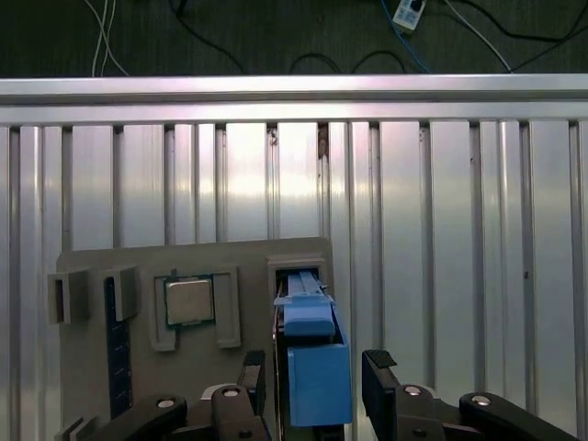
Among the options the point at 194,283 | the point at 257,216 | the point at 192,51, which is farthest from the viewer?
the point at 192,51

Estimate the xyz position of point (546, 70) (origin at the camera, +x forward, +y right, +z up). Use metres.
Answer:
(1.159, 0.818, 0.496)

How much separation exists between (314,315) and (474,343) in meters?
0.219

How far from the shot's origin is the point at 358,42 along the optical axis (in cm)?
113.9

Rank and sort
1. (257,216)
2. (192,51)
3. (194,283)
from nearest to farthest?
(194,283) → (257,216) → (192,51)

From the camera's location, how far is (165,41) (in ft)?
3.721

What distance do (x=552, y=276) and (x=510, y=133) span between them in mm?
117

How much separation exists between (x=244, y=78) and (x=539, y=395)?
13.33 inches

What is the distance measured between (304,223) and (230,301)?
0.081 metres

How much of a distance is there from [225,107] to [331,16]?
1.036 metres

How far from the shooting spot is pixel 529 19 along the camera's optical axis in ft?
3.798

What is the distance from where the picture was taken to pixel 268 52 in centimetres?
113.4

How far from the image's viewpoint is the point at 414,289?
0.283 meters

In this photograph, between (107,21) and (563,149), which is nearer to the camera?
(563,149)

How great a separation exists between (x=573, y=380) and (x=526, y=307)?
0.217 ft

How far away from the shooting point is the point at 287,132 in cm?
28.5

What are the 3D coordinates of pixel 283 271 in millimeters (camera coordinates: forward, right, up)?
(243, -6, -31)

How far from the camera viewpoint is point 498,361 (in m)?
0.282

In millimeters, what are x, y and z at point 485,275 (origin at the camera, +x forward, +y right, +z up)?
(285, 152, -40)

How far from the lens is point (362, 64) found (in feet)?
3.739

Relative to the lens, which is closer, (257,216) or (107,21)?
(257,216)

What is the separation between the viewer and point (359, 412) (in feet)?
0.919

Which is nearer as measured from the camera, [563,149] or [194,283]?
[194,283]
